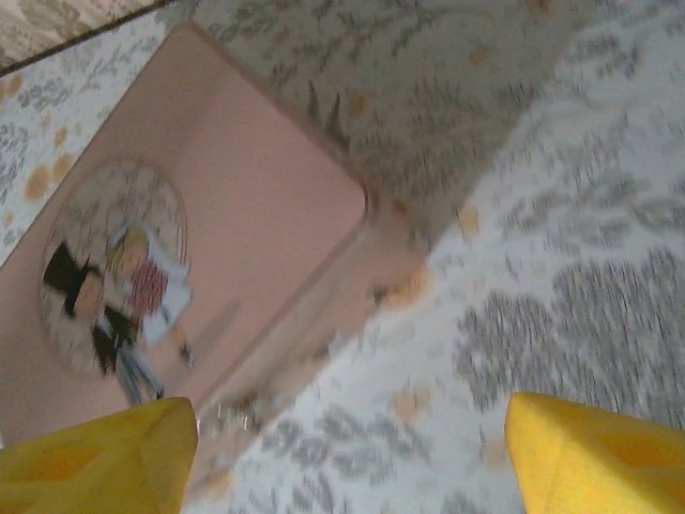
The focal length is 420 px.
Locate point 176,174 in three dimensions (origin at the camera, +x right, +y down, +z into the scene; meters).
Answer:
(-0.085, -0.042, 0.209)

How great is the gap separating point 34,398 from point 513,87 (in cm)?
31.3

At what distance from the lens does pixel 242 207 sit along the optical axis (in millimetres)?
186

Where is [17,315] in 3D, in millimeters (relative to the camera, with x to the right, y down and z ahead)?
(-196, 35, 246)

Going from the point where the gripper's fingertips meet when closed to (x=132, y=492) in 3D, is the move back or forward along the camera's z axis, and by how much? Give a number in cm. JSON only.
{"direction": "back", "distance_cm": 2.5}

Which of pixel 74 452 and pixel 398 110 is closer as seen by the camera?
pixel 74 452

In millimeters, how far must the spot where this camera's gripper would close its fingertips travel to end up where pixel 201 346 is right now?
109

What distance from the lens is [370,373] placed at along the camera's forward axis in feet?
0.77

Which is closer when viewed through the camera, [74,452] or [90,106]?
[74,452]

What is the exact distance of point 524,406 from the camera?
85mm

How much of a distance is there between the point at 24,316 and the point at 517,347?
0.909 feet

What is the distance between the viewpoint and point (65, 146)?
417 millimetres

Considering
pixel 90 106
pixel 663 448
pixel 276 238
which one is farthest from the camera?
pixel 90 106

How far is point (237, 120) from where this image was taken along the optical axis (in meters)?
0.20

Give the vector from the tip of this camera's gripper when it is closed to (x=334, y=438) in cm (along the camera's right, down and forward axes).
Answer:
(-0.8, 6.8, 14.4)

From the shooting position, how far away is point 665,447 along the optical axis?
0.07 m

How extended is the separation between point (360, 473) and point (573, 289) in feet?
0.48

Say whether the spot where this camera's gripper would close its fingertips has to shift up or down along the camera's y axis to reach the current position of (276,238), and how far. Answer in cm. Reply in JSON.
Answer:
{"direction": "up", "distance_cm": 4.3}

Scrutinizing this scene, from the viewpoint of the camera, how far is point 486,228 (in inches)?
8.75

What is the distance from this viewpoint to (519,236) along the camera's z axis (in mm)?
214

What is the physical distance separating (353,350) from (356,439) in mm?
48

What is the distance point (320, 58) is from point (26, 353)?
262 mm

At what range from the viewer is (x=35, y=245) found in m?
0.25

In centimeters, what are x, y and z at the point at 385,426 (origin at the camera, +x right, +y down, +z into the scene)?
(2.2, 9.2, 22.6)

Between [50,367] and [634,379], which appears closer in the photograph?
[634,379]

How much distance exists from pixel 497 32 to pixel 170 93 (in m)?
0.19

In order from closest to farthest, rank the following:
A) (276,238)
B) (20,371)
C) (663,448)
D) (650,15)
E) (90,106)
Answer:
(663,448), (276,238), (650,15), (20,371), (90,106)
